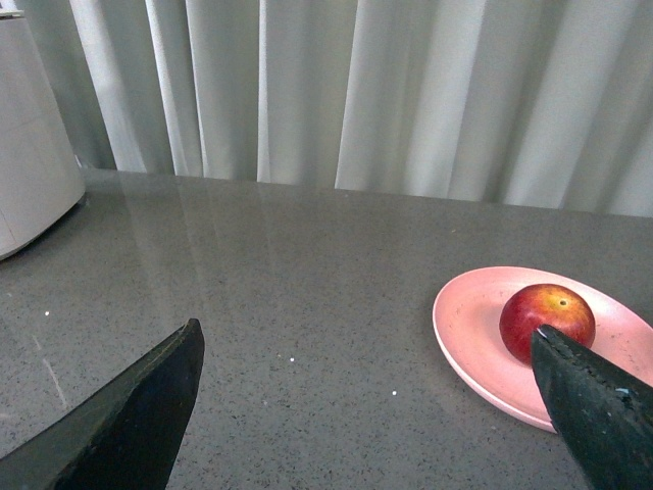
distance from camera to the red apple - 14.8 inches
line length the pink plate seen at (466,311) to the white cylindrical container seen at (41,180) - 23.6 inches
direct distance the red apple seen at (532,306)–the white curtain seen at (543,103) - 15.4 inches
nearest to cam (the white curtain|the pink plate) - the pink plate
